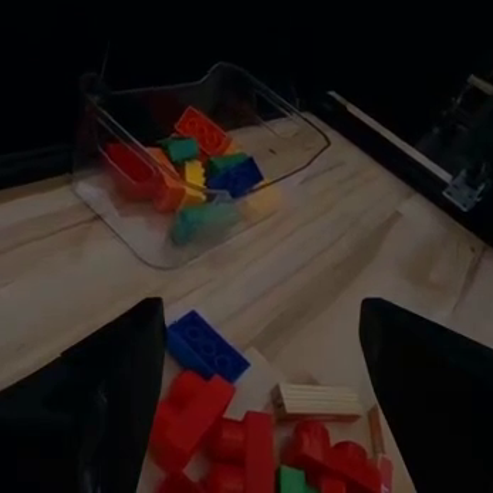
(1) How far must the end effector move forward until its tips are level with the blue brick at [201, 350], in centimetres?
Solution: About 20.8 centimetres
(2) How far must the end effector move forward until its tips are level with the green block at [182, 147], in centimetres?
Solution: About 43.4 centimetres
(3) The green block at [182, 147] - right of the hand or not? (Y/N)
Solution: N
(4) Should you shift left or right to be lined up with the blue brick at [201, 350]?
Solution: Left
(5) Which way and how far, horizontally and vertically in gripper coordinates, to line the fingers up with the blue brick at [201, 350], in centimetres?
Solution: Left 2.9 centimetres; down 14.3 centimetres
